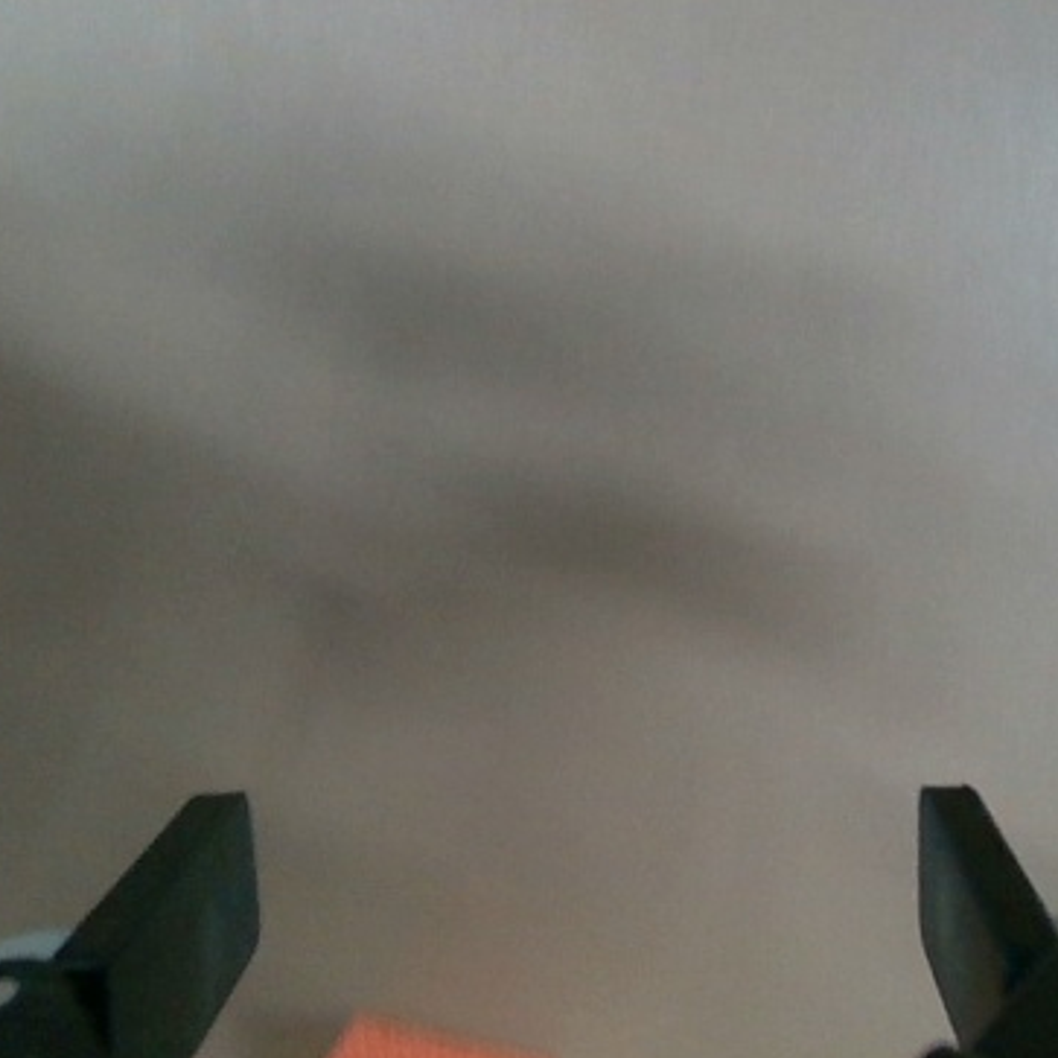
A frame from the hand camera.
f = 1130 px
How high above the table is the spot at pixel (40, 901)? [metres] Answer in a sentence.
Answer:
It's 0.000 meters up.
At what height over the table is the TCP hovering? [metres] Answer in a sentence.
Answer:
The drop is 0.117 meters.
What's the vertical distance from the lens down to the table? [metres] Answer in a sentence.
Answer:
It's 0.268 meters up.
